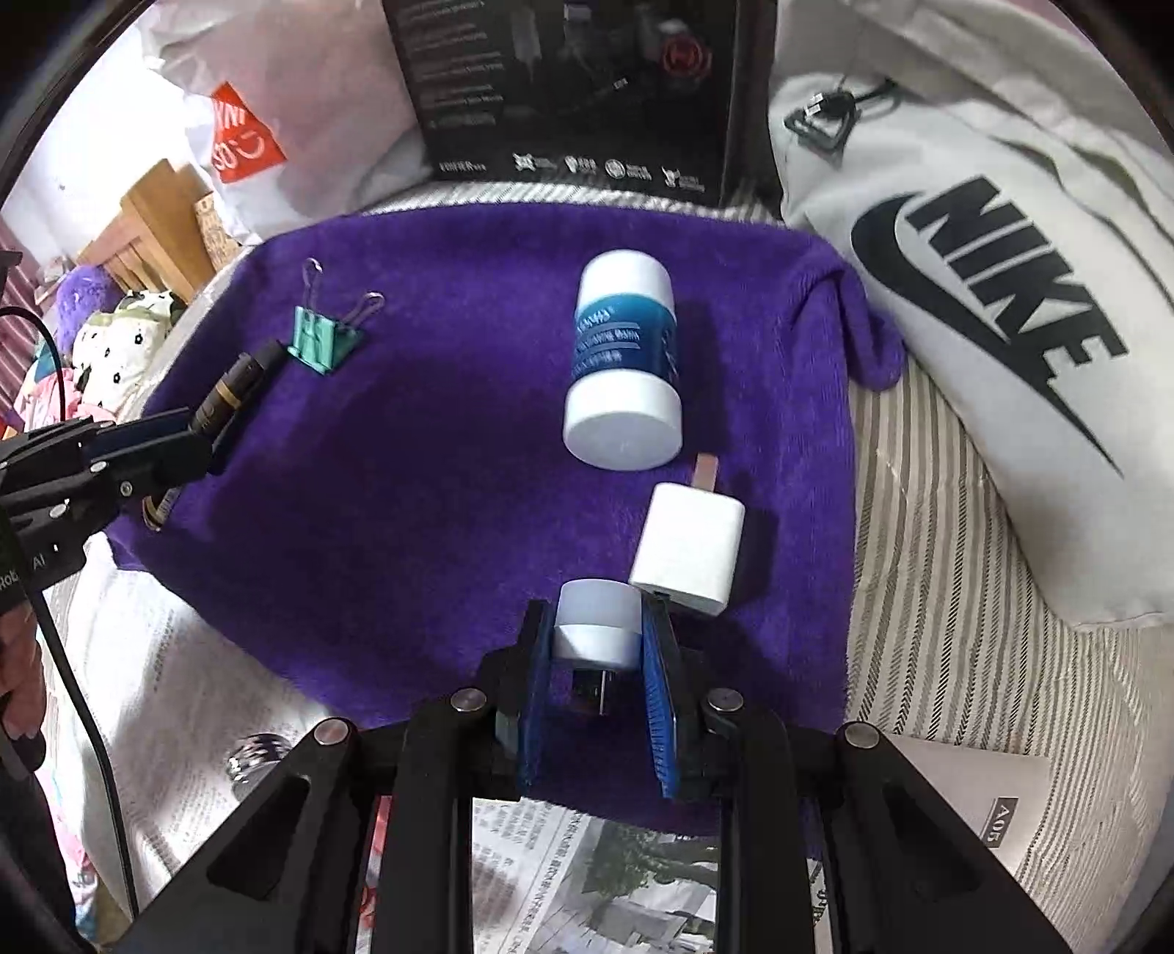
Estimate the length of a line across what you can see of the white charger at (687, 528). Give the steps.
Physical size ≈ 2.5 cm
Edge pixels: (646, 517), (740, 543)
Size in pixels = √((740 − 646)² + (543 − 517)²) = 98 px
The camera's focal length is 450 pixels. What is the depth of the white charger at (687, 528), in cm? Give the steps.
Depth = focal length × physical size ÷ size in pixels = 450 × 2.5 ÷ 98 = 11.5 cm
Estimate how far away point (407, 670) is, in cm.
12.9
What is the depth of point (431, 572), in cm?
14.2
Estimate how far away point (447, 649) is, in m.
0.131
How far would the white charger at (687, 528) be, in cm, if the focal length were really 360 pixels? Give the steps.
Depth = focal length × physical size ÷ size in pixels = 360 × 2.5 ÷ 98 = 9.2 cm
